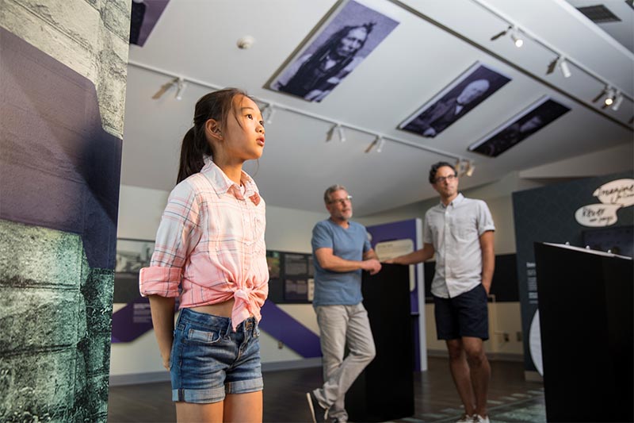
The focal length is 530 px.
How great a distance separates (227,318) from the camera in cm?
111

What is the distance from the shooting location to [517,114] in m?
6.26

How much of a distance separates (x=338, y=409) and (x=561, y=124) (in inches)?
200

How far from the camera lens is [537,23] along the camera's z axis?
4.64m

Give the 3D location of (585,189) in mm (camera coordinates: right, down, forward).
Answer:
(2775, -230, 5535)

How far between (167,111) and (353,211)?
4.02 m

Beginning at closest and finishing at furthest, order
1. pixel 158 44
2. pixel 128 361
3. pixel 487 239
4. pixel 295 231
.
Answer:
pixel 487 239 → pixel 158 44 → pixel 128 361 → pixel 295 231

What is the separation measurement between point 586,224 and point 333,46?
320cm

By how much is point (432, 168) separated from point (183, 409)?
244 cm

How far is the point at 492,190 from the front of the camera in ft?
28.4

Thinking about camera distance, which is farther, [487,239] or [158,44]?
[158,44]

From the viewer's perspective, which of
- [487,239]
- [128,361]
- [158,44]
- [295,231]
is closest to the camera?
[487,239]

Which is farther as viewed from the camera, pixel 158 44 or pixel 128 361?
pixel 128 361

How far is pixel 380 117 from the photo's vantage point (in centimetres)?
580

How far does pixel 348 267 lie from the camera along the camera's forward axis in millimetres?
3102

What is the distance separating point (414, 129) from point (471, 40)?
149 cm

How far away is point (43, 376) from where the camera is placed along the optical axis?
0.90 meters

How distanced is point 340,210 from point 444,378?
11.5 ft

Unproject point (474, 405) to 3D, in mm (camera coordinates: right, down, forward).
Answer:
(992, 1219, 3373)

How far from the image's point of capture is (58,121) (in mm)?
941

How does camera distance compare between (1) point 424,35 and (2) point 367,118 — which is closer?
(1) point 424,35

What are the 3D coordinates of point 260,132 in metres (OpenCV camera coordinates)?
(-0.14, -0.19, 1.29)

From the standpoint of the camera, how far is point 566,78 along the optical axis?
562cm
